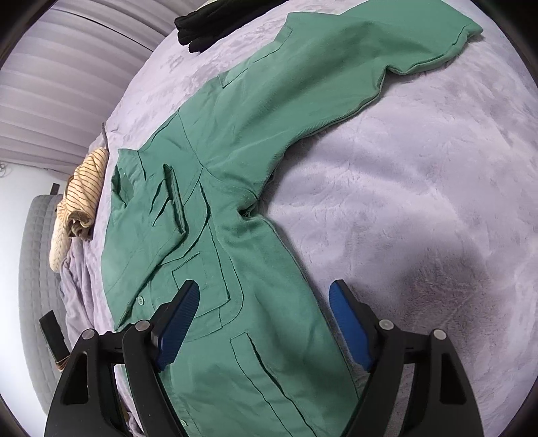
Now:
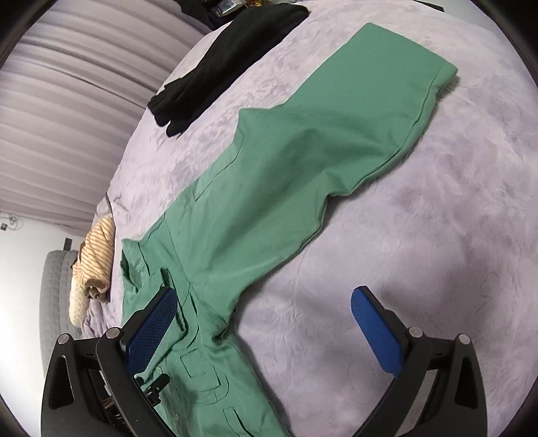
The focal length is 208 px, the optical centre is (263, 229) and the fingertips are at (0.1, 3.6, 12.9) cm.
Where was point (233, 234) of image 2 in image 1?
[272, 103]
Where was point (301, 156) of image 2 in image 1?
[359, 39]
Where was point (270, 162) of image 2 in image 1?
[327, 38]
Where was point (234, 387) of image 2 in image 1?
[264, 287]
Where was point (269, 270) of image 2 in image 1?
[322, 126]
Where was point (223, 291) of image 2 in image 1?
[257, 154]
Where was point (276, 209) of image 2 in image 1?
[330, 79]
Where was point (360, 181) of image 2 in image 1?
[414, 66]
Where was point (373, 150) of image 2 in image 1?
[423, 48]
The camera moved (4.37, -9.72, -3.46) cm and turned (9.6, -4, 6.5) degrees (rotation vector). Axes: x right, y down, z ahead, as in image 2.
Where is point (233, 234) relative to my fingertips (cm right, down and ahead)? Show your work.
In image 1: (272, 103)
Lens distortion: too large to triangulate
Estimated depth ≈ 21.8 cm
Right of the camera = (x - centre x) × depth / focal length = (233 - 263) × 21.8 / 208 = -3.1 cm
Down from the camera = (y - centre y) × depth / focal length = (234 - 229) × 21.8 / 208 = 0.5 cm
From the fingertips = (right, down, depth) - fingertips = (-3.1, 0.5, 21.8) - (0.1, 3.6, 12.9) = (-3.2, -3.1, 8.9) cm
Would closing now pinch that exact spot? no
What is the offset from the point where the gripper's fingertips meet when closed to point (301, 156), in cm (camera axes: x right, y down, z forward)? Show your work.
In image 1: (359, 39)
Lens distortion: too large to triangulate
Estimated depth ≈ 16.9 cm
Right of the camera ≈ 3.2 cm
Down from the camera ≈ -6.3 cm
From the fingertips = (right, down, depth) - fingertips = (3.2, -6.3, 16.9) - (0.1, 3.6, 12.9) = (3.1, -9.9, 4.0) cm
Would closing now pinch that exact spot? no
